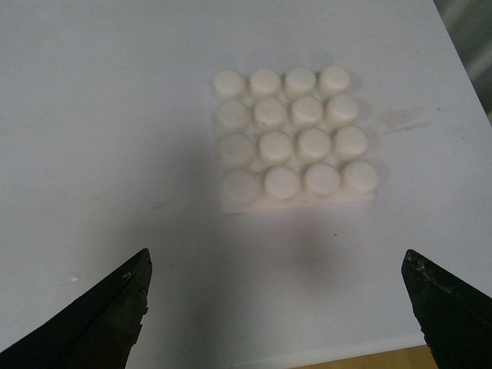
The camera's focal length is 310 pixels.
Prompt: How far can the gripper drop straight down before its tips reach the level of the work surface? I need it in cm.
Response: Approx. 13.5 cm.

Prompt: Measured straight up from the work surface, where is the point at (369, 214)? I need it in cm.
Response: Approx. 0.0 cm.

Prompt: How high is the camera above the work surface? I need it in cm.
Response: Approx. 23.6 cm.

